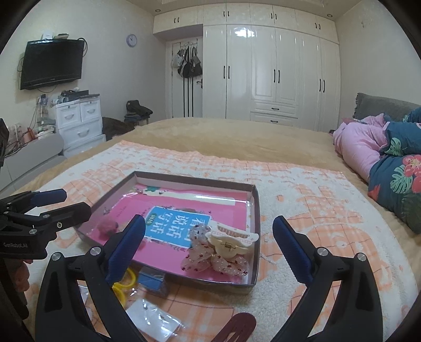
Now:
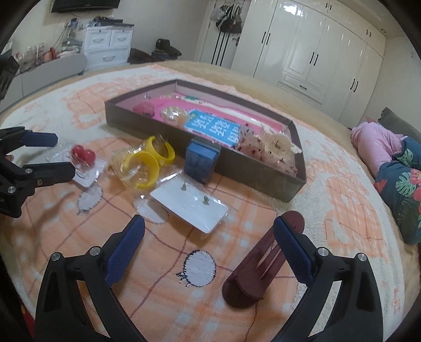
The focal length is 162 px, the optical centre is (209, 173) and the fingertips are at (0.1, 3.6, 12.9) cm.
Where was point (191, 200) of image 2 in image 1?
[150, 318]
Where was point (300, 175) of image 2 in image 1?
[252, 274]
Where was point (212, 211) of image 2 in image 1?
[166, 326]
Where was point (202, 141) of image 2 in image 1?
[148, 272]
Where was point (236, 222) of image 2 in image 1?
[192, 327]
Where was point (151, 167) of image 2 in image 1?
[118, 295]
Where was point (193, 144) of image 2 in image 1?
[141, 276]
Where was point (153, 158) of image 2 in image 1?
[117, 289]
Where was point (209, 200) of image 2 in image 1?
[164, 317]
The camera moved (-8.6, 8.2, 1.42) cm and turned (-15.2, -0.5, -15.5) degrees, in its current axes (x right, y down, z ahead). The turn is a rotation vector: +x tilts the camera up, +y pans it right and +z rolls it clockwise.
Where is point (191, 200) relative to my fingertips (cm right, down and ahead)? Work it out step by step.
Match in image 1: (150, 318)
Lens distortion: too large to triangulate
Depth ≈ 13.9 cm
Right of the camera = (x - centre x) * depth / focal length = (191 - 209) * 13.9 / 162 = -1.5 cm
Down from the camera = (y - centre y) * depth / focal length = (200 - 173) * 13.9 / 162 = 2.3 cm
From the fingertips = (right, down, depth) - fingertips = (-1.5, 2.3, 13.9) - (0.1, 3.6, 12.9) = (-1.6, -1.3, 1.0) cm
Between the fingers? maybe
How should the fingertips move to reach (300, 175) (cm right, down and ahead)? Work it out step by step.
Match in image 1: (252, 274)
Lens distortion: too large to triangulate
Depth ≈ 17.7 cm
Right of the camera ≈ 11.3 cm
Down from the camera ≈ 0.4 cm
From the fingertips = (right, down, depth) - fingertips = (11.3, 0.4, 17.7) - (0.1, 3.6, 12.9) = (11.2, -3.2, 4.8) cm
Between the fingers? no
